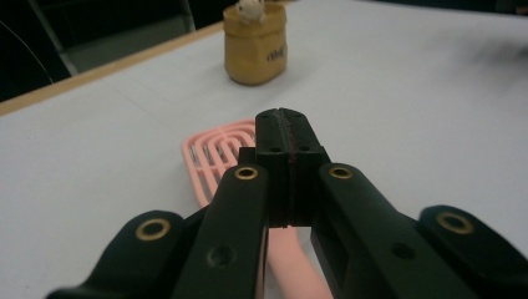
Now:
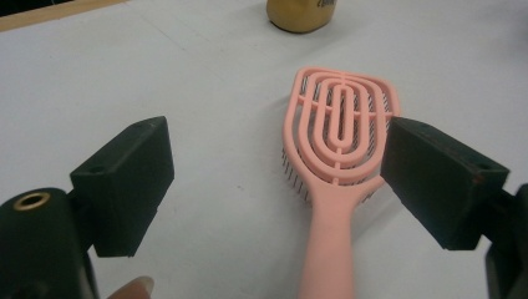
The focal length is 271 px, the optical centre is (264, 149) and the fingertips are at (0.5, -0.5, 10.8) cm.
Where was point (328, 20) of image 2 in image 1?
[282, 69]
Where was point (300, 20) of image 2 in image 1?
[254, 74]
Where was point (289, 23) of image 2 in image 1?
[246, 77]
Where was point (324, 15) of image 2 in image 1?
[276, 66]
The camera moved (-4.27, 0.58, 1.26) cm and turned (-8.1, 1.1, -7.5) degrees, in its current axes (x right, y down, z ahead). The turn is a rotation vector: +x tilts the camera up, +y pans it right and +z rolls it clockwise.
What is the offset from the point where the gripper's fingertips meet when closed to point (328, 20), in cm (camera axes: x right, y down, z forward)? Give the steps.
Same point in image 1: (282, 69)
Lens distortion: small
With the camera's turn undone = (282, 69) rotated by (8.1, -1.1, 7.5) degrees = (291, 28)
Parallax in x = 291 - 328 = -37 px
Pixels from centre = 291 - 264 = 27 px
Depth = (focal length * move right - pixels from centre * move ahead) / parallax = (271 * (-4.27) - 27 * 1.26) / (-37) = (-1157.17 - 34.02) / (-37) = -1191.19 / (-37) = 32.2 cm
Right of the camera: about 7.6 cm
Down from the camera: about -15.5 cm
Offset = (right, down, depth) - fingertips = (7.6, -15.5, 32.2) - (0.5, -0.5, 10.8) = (7.1, -15.0, 21.4) cm
Between the fingers? no
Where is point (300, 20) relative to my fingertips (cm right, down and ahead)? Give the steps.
Same point in image 1: (254, 74)
Lens distortion: small
With the camera's turn undone = (254, 74) rotated by (8.1, -1.1, 7.5) degrees = (261, 30)
Parallax in x = 261 - 300 = -39 px
Pixels from centre = 261 - 264 = -3 px
Depth = (focal length * move right - pixels from centre * move ahead) / parallax = (271 * (-4.27) - (-3) * 1.26) / (-39) = (-1157.17 - (-3.78)) / (-39) = -1153.39 / (-39) = 29.6 cm
Right of the camera: about 4.0 cm
Down from the camera: about -14.3 cm
Offset = (right, down, depth) - fingertips = (4.0, -14.3, 29.6) - (0.5, -0.5, 10.8) = (3.5, -13.8, 18.8) cm
Between the fingers? no
